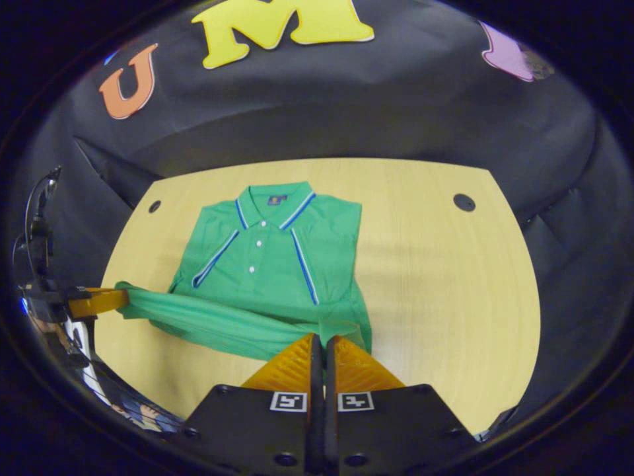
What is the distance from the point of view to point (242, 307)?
0.316 metres

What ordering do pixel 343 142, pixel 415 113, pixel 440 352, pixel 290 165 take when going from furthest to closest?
pixel 290 165, pixel 343 142, pixel 415 113, pixel 440 352

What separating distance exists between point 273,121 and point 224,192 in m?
0.233

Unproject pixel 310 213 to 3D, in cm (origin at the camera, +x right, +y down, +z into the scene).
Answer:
(-1.4, -5.6, 42.0)

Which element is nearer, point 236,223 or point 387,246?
point 387,246

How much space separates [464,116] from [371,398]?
1.785ft

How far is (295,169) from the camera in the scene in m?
0.509

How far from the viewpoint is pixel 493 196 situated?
0.387m

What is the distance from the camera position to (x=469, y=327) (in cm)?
24.3

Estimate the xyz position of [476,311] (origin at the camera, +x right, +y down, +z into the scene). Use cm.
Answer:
(26.4, 13.6, 25.5)

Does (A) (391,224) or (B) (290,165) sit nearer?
(A) (391,224)

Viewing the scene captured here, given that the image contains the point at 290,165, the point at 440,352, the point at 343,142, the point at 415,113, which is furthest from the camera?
the point at 290,165

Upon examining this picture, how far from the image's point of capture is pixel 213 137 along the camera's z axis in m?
0.450

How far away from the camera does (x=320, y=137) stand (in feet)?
1.478

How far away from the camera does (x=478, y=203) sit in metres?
0.381

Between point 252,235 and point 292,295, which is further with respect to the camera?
point 252,235

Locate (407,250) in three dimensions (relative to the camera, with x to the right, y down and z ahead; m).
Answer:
(0.157, 0.023, 0.345)

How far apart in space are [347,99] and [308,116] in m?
0.096

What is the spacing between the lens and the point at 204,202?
484 millimetres

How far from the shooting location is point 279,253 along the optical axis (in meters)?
0.371

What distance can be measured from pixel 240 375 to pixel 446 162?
2.283 ft

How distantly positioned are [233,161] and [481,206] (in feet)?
2.159

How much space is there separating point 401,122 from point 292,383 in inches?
20.17
